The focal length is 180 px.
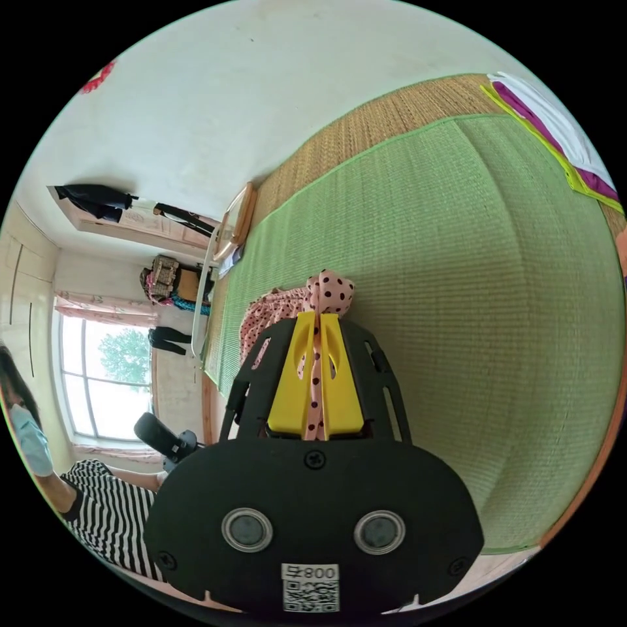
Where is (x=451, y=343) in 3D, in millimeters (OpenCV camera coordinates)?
(147, 26, 170)

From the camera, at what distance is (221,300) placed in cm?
80.3

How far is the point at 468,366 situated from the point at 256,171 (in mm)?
920

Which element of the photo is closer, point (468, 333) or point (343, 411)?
point (343, 411)

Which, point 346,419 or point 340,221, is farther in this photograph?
point 340,221

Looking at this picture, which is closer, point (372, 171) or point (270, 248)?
point (372, 171)

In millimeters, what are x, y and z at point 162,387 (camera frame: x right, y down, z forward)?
(-2337, 1023, 2087)

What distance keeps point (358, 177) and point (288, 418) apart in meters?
0.388

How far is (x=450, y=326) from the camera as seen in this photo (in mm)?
173

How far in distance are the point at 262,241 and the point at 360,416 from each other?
23.03 inches

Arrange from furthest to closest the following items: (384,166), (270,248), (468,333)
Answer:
(270,248) > (384,166) > (468,333)

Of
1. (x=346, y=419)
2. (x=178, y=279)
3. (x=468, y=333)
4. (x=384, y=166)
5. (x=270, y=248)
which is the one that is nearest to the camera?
(x=346, y=419)

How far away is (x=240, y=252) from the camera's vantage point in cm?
66.5

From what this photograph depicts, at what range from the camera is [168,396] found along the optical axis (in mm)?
2130

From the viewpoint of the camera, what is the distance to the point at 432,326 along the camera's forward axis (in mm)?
188

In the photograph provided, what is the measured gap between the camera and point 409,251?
0.700 feet

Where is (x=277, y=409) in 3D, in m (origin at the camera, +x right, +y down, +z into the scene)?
(-0.015, 0.034, 0.065)

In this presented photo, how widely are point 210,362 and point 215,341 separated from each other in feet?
0.410

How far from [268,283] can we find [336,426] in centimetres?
44.8

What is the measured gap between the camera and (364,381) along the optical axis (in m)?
0.076

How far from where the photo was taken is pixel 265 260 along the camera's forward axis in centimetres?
51.0

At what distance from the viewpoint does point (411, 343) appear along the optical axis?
20.4cm

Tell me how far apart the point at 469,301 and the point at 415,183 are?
0.615ft
